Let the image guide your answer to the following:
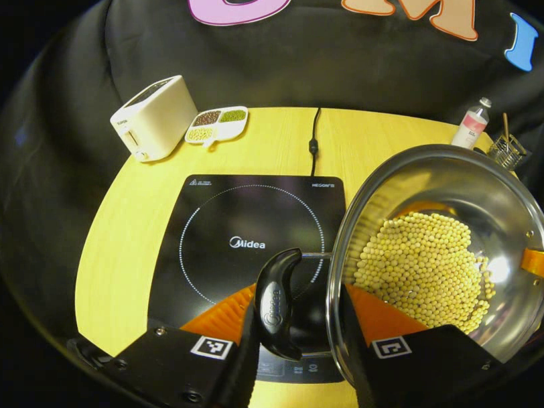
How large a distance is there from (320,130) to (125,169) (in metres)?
0.513

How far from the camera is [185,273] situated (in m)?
0.256

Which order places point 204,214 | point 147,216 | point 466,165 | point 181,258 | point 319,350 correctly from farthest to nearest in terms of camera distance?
point 147,216 → point 204,214 → point 181,258 → point 319,350 → point 466,165

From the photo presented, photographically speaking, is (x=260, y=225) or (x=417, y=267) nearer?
(x=417, y=267)

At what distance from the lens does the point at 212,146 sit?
18.56 inches

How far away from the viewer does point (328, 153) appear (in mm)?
419

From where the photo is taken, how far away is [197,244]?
0.913 feet

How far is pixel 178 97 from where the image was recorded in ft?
1.452

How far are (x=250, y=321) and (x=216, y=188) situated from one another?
264mm

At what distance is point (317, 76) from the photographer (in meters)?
0.438

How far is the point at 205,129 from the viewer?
49.3 cm

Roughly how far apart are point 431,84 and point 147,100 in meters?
0.687

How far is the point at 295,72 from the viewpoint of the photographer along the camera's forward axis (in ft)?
1.438

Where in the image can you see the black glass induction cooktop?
(236, 220)

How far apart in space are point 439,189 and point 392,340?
0.189 m

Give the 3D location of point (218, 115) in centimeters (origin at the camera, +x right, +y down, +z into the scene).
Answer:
(-15.2, -26.9, 52.6)

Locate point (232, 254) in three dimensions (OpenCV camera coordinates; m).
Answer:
(-0.052, 0.073, 0.266)

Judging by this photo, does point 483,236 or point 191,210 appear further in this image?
point 191,210

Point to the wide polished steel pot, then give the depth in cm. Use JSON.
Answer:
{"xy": [443, 254], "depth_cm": 16.5}
